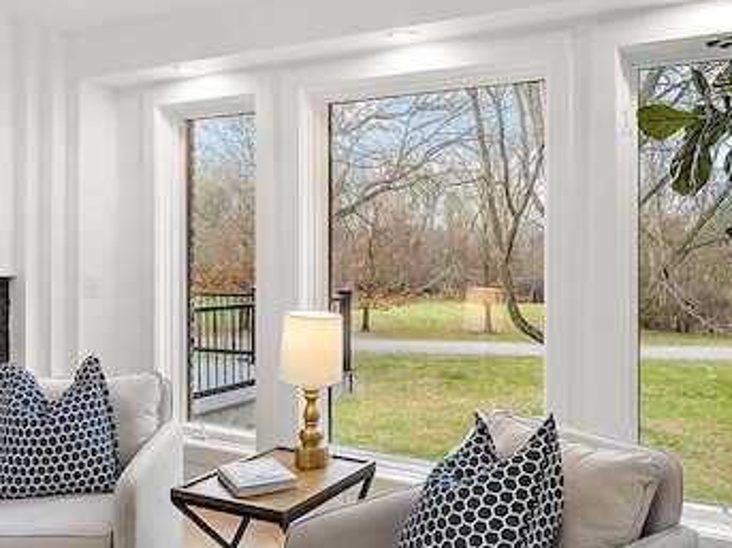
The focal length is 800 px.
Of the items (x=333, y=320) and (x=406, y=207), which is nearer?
(x=333, y=320)

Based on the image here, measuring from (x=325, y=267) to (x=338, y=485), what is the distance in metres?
1.39

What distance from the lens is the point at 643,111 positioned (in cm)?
215

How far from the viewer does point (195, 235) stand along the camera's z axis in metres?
4.16

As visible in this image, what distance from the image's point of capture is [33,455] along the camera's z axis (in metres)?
2.63

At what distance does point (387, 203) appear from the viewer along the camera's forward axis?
353 cm

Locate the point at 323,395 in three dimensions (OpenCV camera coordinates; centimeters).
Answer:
(-19, 55, 364)

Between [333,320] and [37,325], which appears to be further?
[37,325]

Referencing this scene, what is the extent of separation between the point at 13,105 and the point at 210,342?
1507mm

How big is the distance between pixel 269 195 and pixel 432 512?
2084 millimetres

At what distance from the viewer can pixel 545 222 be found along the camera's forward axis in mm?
3073

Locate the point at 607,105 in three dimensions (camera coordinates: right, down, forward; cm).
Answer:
(87, -61, 286)

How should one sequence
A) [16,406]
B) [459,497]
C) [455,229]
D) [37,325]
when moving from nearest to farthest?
[459,497] < [16,406] < [455,229] < [37,325]

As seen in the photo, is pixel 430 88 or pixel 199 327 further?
pixel 199 327

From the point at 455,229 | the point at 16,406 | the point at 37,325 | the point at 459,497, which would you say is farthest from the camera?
the point at 37,325

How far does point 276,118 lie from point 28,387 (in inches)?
63.8

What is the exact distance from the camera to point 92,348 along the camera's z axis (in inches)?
162

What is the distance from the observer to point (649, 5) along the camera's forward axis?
275cm

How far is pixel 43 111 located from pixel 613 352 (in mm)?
2936

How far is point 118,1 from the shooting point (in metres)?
3.64

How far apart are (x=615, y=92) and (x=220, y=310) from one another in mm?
2184

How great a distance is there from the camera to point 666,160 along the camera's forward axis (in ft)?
9.49

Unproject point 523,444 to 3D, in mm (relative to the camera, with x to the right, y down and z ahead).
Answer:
(397, 427, 2017)
